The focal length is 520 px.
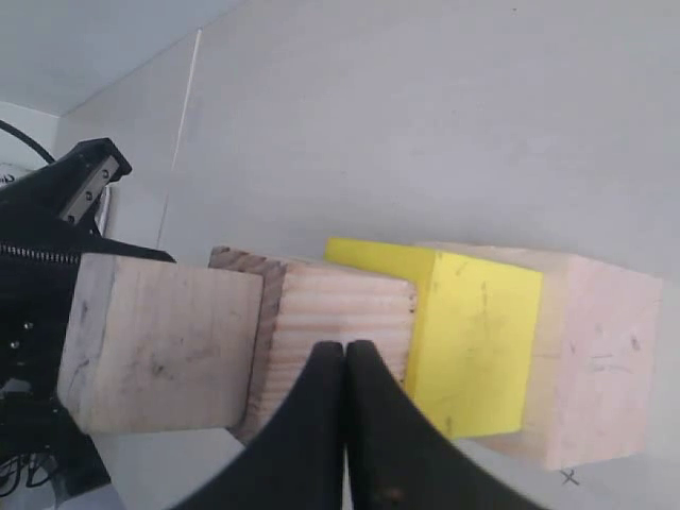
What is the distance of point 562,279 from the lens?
19.5 cm

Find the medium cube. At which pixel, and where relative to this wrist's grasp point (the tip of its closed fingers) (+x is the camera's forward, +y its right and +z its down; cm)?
[340,308], offset (2.9, -0.1, -1.2)

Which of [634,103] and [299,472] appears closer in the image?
[299,472]

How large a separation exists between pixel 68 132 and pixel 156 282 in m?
1.794

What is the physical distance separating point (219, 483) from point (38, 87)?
1728 millimetres

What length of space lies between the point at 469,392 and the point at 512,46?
24.1 cm

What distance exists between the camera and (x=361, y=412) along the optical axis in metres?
0.086

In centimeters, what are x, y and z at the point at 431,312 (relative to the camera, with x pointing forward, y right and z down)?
(16.5, 2.9, 2.5)

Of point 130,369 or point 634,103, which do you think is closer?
point 130,369

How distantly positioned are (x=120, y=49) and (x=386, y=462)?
1.114 m

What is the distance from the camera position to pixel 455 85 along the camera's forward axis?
366 mm

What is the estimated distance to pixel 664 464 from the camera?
226 millimetres

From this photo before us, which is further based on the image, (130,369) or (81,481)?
(81,481)

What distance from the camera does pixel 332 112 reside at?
48.6 centimetres

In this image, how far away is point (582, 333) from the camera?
0.200 meters

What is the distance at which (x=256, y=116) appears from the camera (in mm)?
613

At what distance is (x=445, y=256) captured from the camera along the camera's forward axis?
16.8 cm

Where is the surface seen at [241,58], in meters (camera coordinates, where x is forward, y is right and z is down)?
(0.678, -0.124, -0.225)
